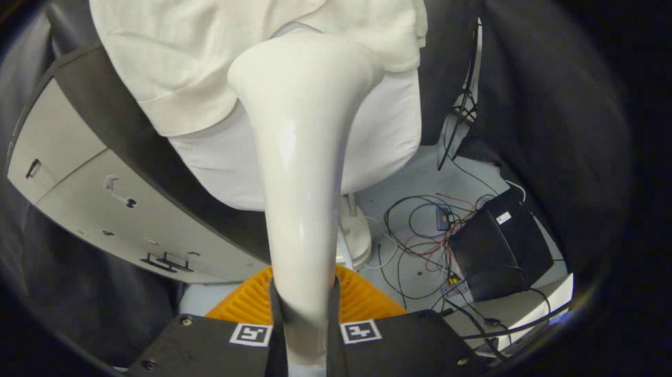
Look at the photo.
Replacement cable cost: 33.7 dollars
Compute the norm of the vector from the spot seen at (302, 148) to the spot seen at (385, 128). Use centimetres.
About 23.4 centimetres apart.
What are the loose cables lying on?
A pale grey-blue floor
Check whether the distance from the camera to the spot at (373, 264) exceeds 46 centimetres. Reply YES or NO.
YES
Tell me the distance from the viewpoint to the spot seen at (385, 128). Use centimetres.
It's 30.2 centimetres away.
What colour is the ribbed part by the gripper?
The ribbed part is orange.
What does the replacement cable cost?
33.7 dollars
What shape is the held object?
It is long and smooth, flaring out at the top end.
